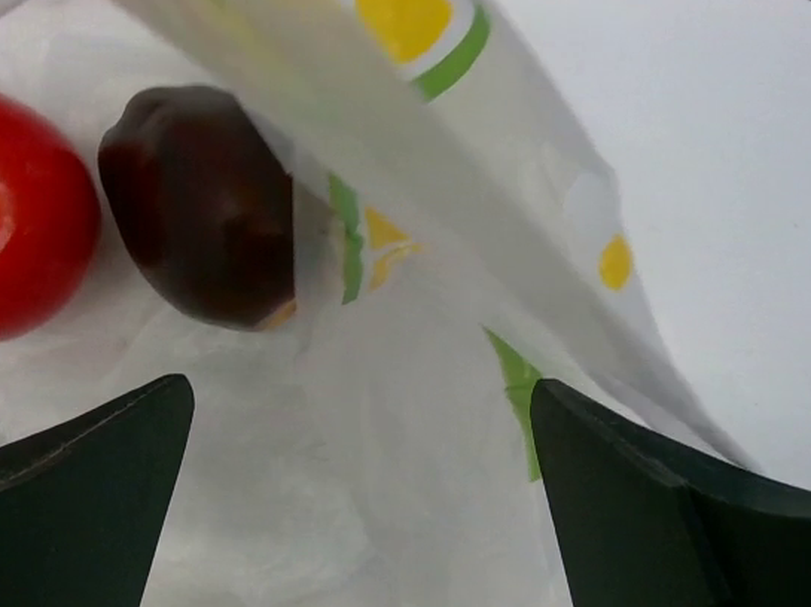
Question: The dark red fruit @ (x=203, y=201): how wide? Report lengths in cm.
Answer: 5.9

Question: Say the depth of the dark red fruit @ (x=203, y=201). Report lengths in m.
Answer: 0.171

